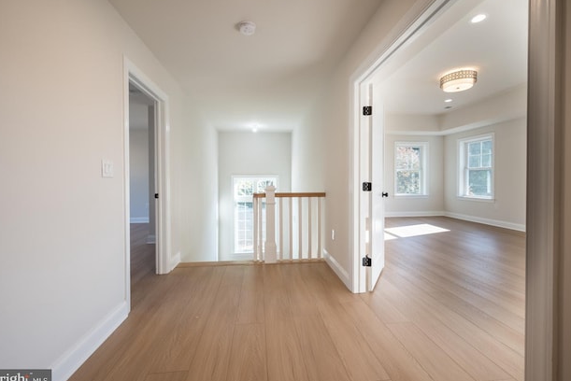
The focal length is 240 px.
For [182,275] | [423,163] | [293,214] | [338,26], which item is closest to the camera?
[338,26]

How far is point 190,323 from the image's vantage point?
1808mm

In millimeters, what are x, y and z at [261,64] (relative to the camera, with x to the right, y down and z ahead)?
(-270, -1411, 2730)

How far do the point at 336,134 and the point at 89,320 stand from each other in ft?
8.78

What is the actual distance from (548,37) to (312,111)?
3.53 m

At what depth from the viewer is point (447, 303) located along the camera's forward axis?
6.84 ft

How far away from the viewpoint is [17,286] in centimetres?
107

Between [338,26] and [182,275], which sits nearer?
[338,26]

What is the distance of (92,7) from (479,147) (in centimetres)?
745

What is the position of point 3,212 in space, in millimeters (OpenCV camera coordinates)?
(-1180, 92, 1020)

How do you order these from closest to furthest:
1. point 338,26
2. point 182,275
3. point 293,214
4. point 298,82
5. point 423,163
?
point 338,26
point 182,275
point 298,82
point 293,214
point 423,163

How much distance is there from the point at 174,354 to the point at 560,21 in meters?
2.25

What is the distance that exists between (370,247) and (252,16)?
87.4 inches

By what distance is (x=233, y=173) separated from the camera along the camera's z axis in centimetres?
711

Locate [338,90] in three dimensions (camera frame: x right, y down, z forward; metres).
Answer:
(0.60, -1.13, 2.74)

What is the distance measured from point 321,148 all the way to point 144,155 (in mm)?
5734

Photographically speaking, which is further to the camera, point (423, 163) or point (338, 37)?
point (423, 163)

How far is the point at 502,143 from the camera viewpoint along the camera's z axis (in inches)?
209

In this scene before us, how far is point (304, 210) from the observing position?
4.90m

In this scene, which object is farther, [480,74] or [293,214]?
[293,214]

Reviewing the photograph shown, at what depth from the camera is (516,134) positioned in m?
5.00

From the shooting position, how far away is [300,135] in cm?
538

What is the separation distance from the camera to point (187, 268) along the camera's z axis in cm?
299
